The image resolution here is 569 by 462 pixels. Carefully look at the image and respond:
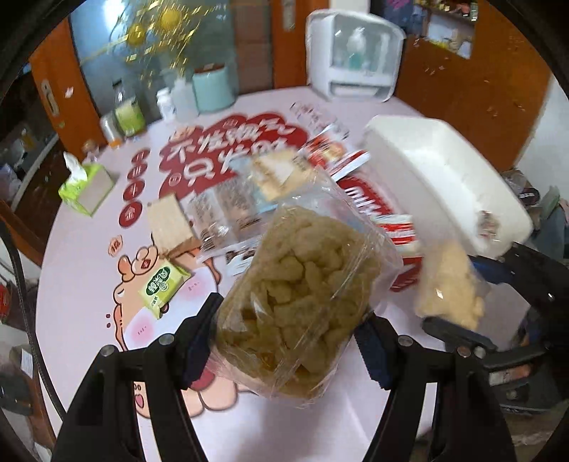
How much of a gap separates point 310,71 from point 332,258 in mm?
702

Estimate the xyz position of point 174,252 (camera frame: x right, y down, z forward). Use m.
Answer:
(-0.148, 0.016, 0.273)

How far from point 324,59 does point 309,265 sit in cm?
61.3

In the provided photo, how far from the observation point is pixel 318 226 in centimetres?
8.9

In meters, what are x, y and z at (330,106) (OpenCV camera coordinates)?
(0.133, -0.382, 0.524)

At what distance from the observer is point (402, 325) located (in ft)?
0.73

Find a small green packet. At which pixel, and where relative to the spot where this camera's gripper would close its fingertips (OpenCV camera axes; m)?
(164, 288), offset (-0.146, 0.023, 0.106)

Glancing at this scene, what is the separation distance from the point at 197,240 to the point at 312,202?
229 millimetres

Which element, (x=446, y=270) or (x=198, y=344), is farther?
(x=446, y=270)

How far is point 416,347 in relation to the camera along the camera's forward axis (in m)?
0.07

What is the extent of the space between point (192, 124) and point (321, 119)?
332 mm

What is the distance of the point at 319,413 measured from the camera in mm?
175

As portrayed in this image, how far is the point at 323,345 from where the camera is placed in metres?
0.08

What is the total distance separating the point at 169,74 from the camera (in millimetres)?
447

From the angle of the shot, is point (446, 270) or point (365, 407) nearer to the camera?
point (446, 270)

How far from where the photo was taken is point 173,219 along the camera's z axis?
0.30 meters

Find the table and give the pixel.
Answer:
(78, 249)

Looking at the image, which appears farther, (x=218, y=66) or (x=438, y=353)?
(x=218, y=66)

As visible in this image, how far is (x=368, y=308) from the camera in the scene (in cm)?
8.6
